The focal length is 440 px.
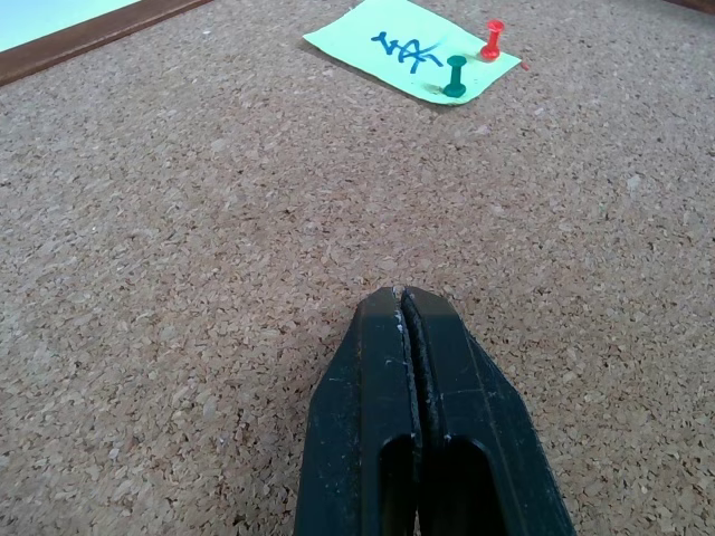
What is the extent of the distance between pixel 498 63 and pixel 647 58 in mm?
65

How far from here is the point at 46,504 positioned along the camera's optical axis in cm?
8.1

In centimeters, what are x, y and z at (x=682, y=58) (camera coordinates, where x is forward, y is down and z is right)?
(18.1, -8.7, 13.6)

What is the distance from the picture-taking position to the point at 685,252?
4.72 inches

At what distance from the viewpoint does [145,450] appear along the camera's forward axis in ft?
0.29

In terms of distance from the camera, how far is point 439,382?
0.07 m

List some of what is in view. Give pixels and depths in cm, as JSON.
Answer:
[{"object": "green pushpin", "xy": [455, 76], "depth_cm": 16.2}, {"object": "red pushpin", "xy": [492, 38], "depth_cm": 17.0}]

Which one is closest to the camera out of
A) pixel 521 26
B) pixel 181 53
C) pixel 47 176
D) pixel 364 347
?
pixel 364 347

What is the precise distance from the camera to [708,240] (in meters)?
0.12

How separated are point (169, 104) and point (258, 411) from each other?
11.5 cm

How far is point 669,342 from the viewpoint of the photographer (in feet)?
0.34

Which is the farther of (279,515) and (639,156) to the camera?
(639,156)

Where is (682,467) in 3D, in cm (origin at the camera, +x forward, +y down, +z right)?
(8.8, 4.2, 6.7)

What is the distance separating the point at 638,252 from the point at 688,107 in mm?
82

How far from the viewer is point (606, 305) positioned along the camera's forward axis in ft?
0.36

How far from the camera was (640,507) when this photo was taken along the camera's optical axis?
0.08 m

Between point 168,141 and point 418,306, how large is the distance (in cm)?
10.2

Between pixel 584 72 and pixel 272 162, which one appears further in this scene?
pixel 584 72
